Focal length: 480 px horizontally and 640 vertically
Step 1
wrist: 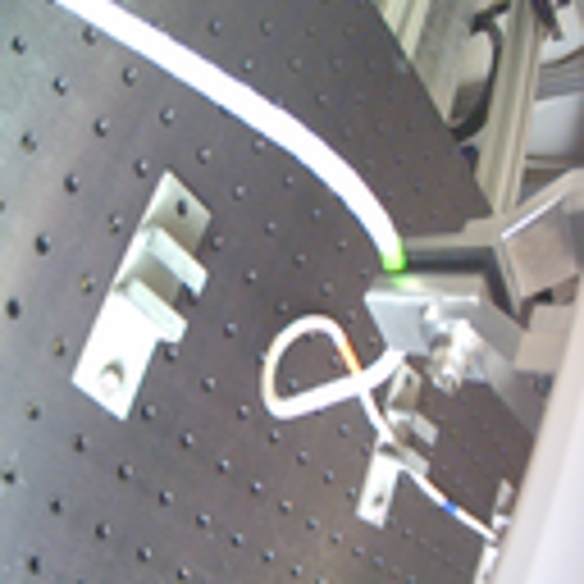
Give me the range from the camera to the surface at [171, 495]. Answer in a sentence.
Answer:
The estimated depth of the surface at [171, 495] from the camera is 0.232 metres.
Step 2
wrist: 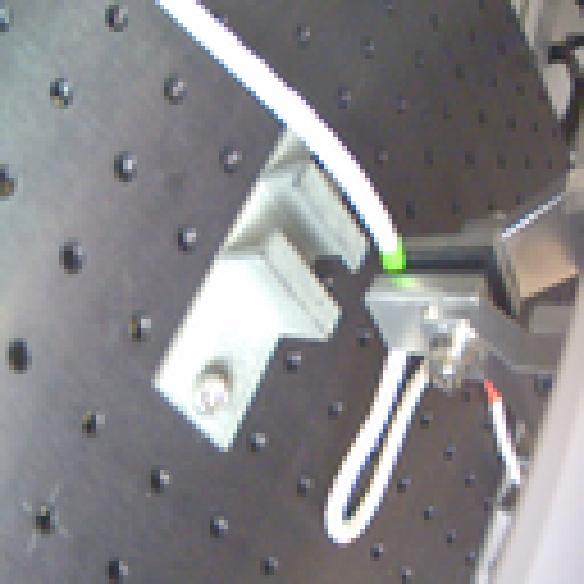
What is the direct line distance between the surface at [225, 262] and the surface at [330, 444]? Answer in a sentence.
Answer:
The surface at [330, 444] lies at a distance from the surface at [225, 262] of about 0.069 metres.
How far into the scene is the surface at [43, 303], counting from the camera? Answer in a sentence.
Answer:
The camera is separated from the surface at [43, 303] by 0.118 metres.
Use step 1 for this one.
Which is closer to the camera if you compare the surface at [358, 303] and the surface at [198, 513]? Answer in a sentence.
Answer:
Between the surface at [358, 303] and the surface at [198, 513], the one that comes first in depth is the surface at [198, 513].
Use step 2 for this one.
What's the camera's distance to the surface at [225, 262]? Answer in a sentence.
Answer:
The estimated depth of the surface at [225, 262] from the camera is 0.142 metres.
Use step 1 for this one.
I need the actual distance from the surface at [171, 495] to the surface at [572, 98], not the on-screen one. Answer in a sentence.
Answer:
The Euclidean distance from the surface at [171, 495] to the surface at [572, 98] measures 1.046 metres.
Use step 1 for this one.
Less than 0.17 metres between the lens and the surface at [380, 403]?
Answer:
no
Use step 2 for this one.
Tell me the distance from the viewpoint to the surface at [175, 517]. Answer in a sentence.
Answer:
Along the camera's viewing axis, the surface at [175, 517] is 0.140 metres out.
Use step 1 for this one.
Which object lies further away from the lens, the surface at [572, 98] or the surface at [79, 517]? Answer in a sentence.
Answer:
Between the surface at [572, 98] and the surface at [79, 517], the greater distance from the camera belongs to the surface at [572, 98].
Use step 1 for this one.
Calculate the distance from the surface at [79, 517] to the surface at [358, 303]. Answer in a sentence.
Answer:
From the surface at [79, 517] to the surface at [358, 303] it is 0.196 metres.
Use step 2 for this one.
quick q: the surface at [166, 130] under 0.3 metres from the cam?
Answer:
yes
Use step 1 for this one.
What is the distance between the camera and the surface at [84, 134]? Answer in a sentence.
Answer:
The distance from the camera to the surface at [84, 134] is 0.205 metres.
